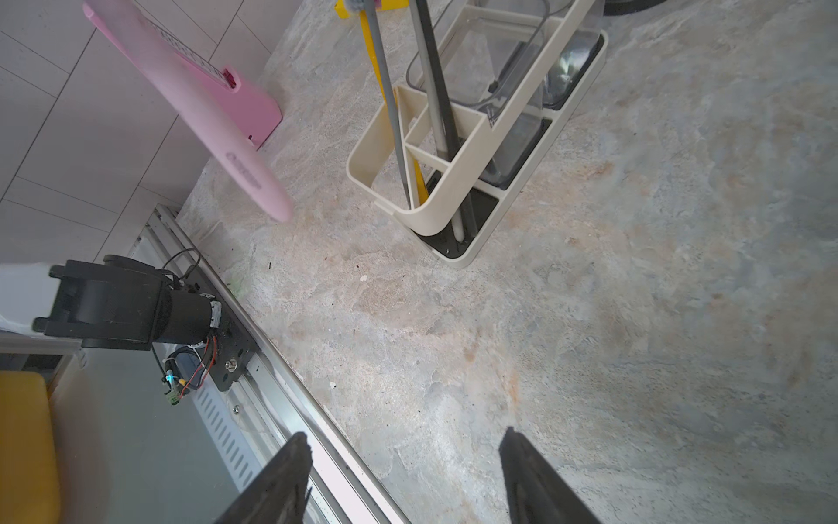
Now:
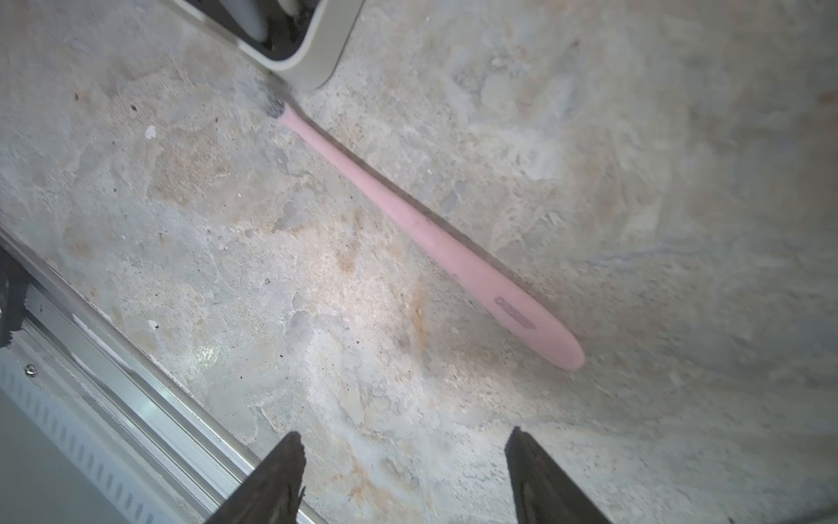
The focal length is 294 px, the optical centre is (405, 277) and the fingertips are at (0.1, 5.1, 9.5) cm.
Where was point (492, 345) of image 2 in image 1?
[561, 411]
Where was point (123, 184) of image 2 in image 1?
[338, 302]
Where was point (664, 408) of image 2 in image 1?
[677, 460]
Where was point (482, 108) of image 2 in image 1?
[548, 285]
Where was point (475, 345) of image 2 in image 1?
[550, 411]
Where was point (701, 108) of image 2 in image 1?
[658, 295]
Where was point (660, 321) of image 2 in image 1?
[661, 402]
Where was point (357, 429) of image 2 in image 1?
[467, 469]
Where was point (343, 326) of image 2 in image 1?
[464, 393]
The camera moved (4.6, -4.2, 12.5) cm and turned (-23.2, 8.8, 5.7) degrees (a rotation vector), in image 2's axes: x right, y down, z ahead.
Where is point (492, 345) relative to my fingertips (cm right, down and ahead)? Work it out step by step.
Match in image 1: (561, 411)
Lens distortion: small, but non-square pixels can throw off triangulation
Depth ≈ 13.3 cm
Right of the camera ≈ 3.9 cm
Down from the camera ≈ 2.9 cm
Offset = (right, down, depth) − fingertips = (3.9, 2.9, 13.3) − (0.1, 5.1, 9.5) = (3.8, -2.2, 3.8) cm
Between the fingers? no
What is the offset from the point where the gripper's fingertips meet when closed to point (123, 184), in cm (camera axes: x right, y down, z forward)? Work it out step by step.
Match in image 1: (338, 302)
Lens distortion: small
Without the rotation = (338, 302) rotated by (23.2, -8.8, -5.7) degrees = (280, 188)
Shift in x = 280 − 123 = 157 px
Pixels from centre = 280 − 405 = -125 px
Depth = (focal length × move right − pixels from centre × move ahead) / shift = (294 × 4.6 − (-125) × 12.5) / 157 = (1352.4 − (-1562.5)) / 157 = 2914.9 / 157 = 18.6 cm
Right of the camera ≈ -17.9 cm
Down from the camera ≈ -5.5 cm
Offset = (right, down, depth) − fingertips = (-17.9, -5.5, 18.6) − (0.1, 5.1, 9.5) = (-18.0, -10.6, 9.1) cm
Between the fingers? no
